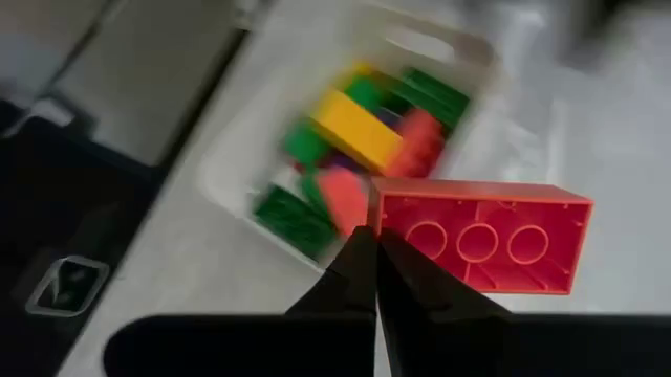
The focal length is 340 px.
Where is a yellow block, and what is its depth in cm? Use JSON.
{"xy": [350, 127], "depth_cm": 25.8}
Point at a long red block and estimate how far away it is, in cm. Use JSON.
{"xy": [499, 230], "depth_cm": 10.5}
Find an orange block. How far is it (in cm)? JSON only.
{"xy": [339, 182], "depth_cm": 22.9}
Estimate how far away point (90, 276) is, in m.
0.282
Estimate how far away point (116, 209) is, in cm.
31.0
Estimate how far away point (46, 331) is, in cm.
28.0
